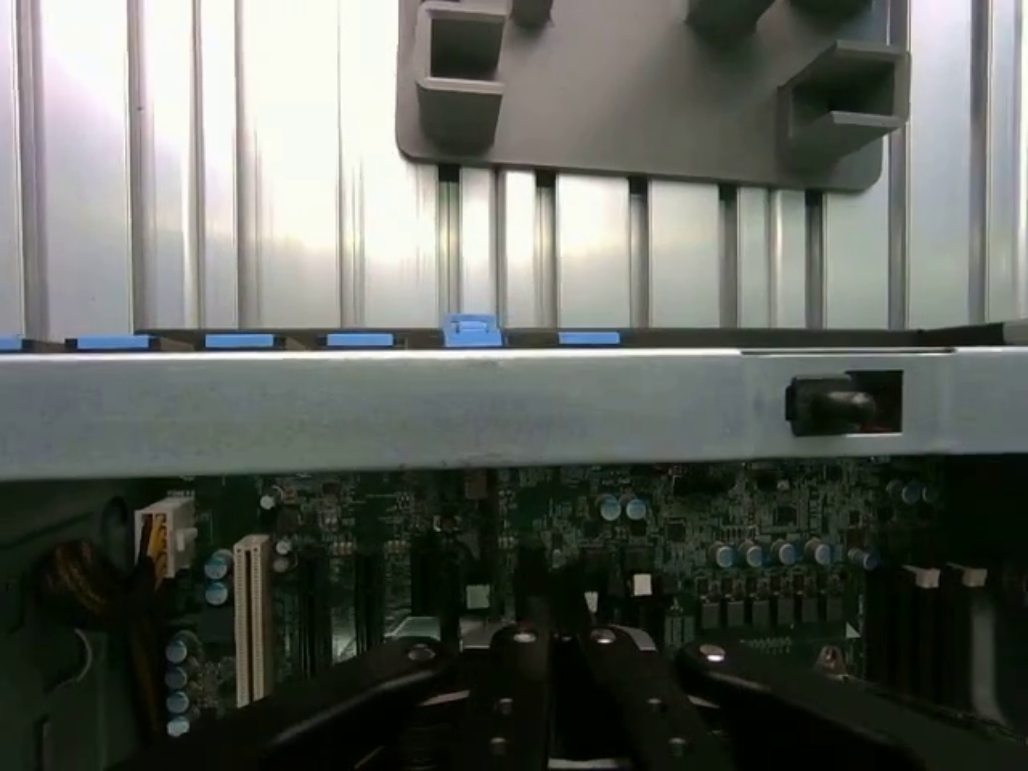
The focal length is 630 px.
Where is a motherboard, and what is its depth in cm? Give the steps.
Pixel: (305, 569)
Edges: (171, 608), (928, 540)
Size in the image = √((928 - 171)² + (608 - 540)²) = 760 px
Physical size ≈ 30.1 cm
Depth = focal length × physical size / size in the image = 630 × 30.1 / 760 = 25.0 cm
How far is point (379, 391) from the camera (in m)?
0.09
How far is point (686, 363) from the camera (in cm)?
9.4
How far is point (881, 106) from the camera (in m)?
0.24
